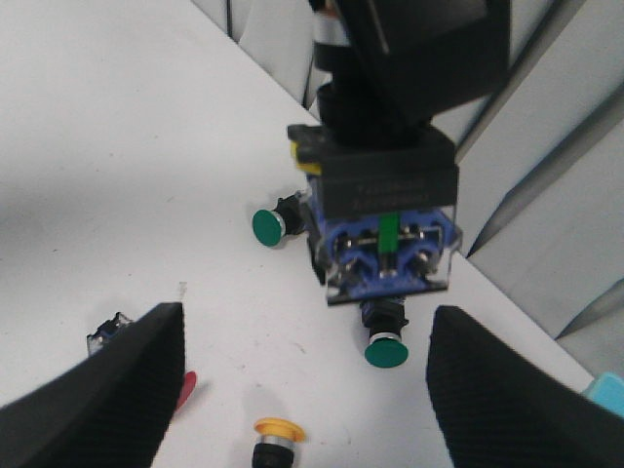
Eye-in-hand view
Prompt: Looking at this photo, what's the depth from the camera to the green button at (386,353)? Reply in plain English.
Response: Roughly 0.428 m from the viewpoint.

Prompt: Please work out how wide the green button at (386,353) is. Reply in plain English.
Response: Probably around 0.038 m.

